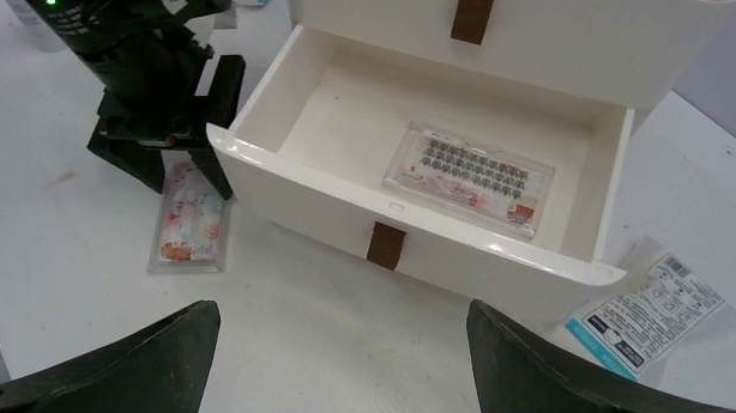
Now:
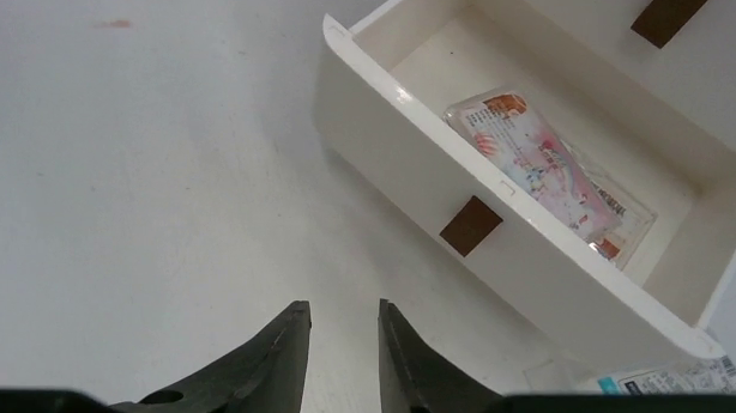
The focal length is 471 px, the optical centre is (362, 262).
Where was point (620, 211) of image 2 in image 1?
[523, 175]
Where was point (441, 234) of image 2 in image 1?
[368, 258]
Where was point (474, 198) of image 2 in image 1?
[377, 223]
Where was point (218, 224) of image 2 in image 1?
hidden
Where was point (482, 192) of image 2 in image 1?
[379, 217]
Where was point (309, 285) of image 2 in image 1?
[293, 333]
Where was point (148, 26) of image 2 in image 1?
[89, 171]
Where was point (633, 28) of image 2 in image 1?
[452, 36]
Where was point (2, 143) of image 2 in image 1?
[6, 313]
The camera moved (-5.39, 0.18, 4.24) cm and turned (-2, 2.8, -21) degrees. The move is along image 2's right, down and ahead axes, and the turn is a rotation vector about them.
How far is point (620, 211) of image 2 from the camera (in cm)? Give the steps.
Same point in image 1: (523, 175)
Lens distortion: small
With the camera's turn undone = (523, 175) rotated by (2, -2.8, 21) degrees = (522, 219)
Parallax in x = 522 - 620 = -98 px
Pixels from centre = 522 - 362 = 160 px
Depth = (focal length * move right - pixels from centre * move ahead) / parallax = (471 * (-5.39) - 160 * 4.24) / (-98) = (-2538.69 - 678.4) / (-98) = -3217.09 / (-98) = 32.8 cm
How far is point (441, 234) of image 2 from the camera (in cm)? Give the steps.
Same point in image 1: (368, 258)
Lens distortion: small
With the camera's turn undone = (368, 258) rotated by (2, -2.8, 21) degrees = (350, 240)
Parallax in x = 350 - 441 = -91 px
Pixels from centre = 350 - 362 = -12 px
Depth = (focal length * move right - pixels from centre * move ahead) / parallax = (471 * (-5.39) - (-12) * 4.24) / (-91) = (-2538.69 - (-50.88)) / (-91) = -2487.81 / (-91) = 27.3 cm
